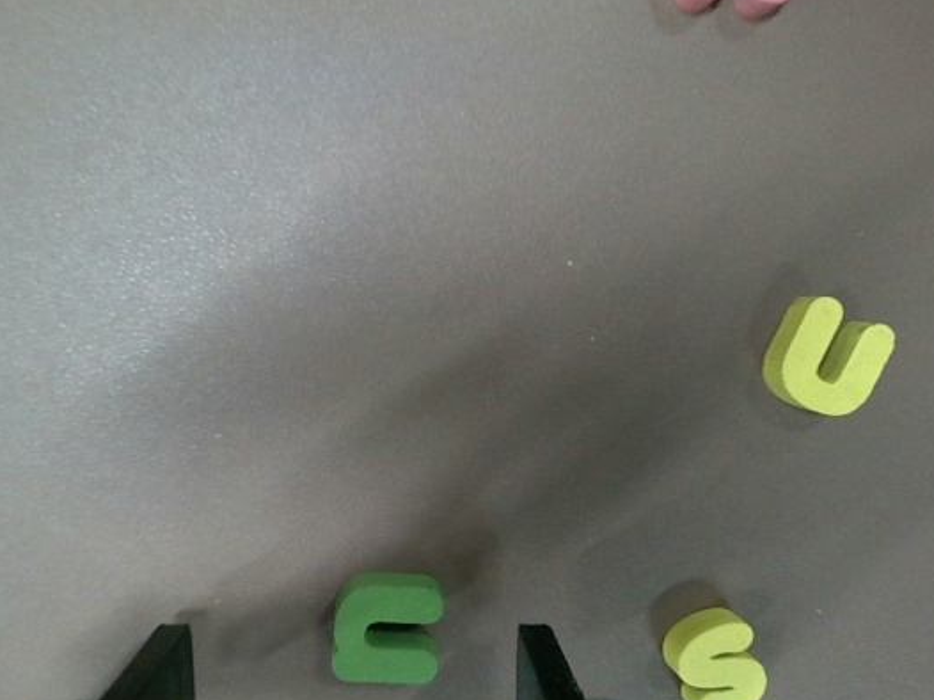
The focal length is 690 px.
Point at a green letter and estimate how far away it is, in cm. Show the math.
Pixel: (387, 628)
Edge pixels: (385, 684), (389, 573)
Apparent span = √((389 − 385)² + (684 − 573)²) = 111 px
Real span ≈ 2.5 cm
Distance = focal length × real span / apparent span = 690 × 2.5 / 111 = 15.5 cm
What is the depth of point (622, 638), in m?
0.165
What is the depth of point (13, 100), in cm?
13.8
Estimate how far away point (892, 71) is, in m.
0.151
